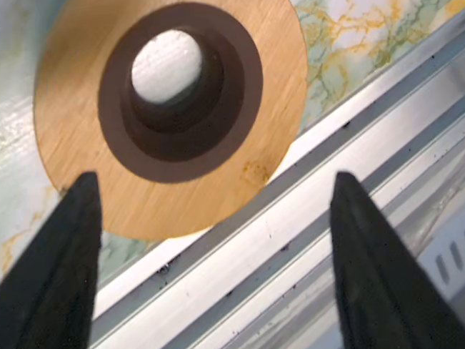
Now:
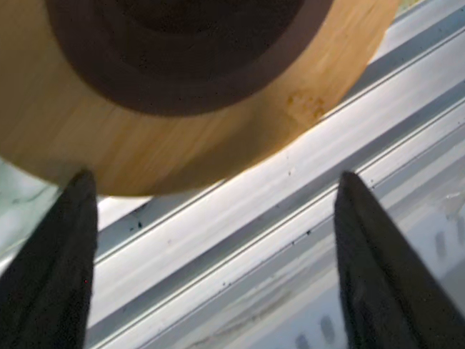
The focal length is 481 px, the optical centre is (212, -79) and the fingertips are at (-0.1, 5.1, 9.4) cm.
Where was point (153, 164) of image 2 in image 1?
[163, 217]
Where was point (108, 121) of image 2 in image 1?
[136, 188]
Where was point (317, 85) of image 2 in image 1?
[261, 157]
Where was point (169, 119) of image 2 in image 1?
[171, 185]
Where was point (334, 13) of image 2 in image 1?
[262, 111]
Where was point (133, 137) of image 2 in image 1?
[150, 199]
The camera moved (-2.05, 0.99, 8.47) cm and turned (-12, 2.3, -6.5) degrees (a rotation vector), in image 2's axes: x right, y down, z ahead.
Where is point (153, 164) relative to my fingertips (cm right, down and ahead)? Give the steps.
Same point in image 1: (163, 217)
Lens distortion: small, but non-square pixels can throw off triangulation
Depth by eye ≈ 9.8 cm
Right of the camera ≈ -1.2 cm
Down from the camera ≈ 4.7 cm
Offset = (right, down, depth) − fingertips = (-1.2, 4.7, 9.8) − (-0.1, 5.1, 9.4) = (-1.1, -0.4, 0.4) cm
Would closing now pinch that exact spot? maybe
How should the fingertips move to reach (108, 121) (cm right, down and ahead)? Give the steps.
Same point in image 1: (136, 188)
Lens distortion: small, but non-square pixels can throw off triangulation
Depth by eye ≈ 9.1 cm
Right of the camera ≈ -2.0 cm
Down from the camera ≈ 3.6 cm
Offset = (right, down, depth) − fingertips = (-2.0, 3.6, 9.1) − (-0.1, 5.1, 9.4) = (-1.9, -1.5, -0.3) cm
Would closing now pinch that exact spot? maybe
